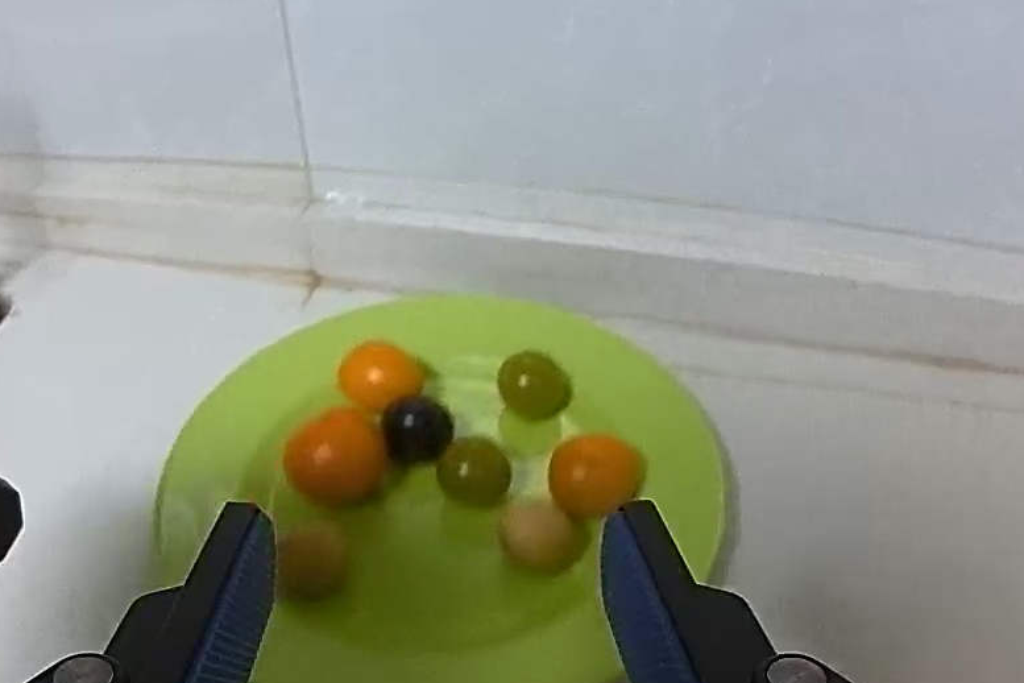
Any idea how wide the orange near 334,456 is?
About 3.8cm, judging by the image.
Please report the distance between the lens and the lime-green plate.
It's about 25.8cm away.
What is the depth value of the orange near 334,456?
It's about 29.1cm away.
